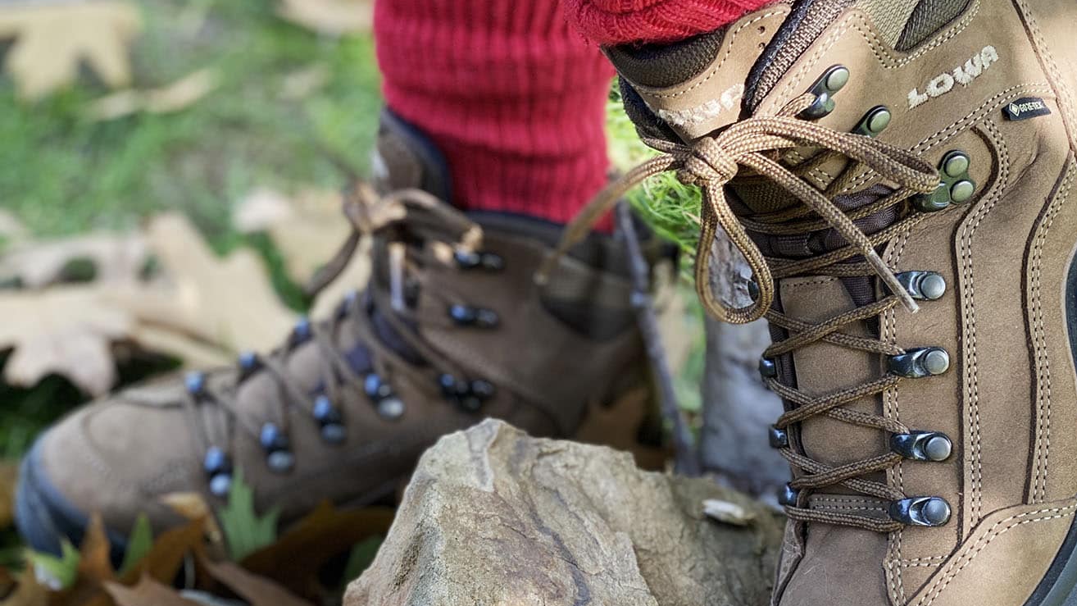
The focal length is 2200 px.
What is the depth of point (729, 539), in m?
0.703
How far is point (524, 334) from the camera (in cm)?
81.2
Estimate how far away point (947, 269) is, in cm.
64.8
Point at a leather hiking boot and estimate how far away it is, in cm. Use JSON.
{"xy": [938, 312], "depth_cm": 64.5}
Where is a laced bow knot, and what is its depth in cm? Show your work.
Position in the image: (744, 223)
Opposite edges: (564, 230), (934, 184)
Size in the image = √((934 - 564)² + (230 - 184)²) = 373 px
Actual size ≈ 10.7 cm
Distance = focal length × actual size / size in the image = 2200 × 10.7 / 373 = 63.1 cm
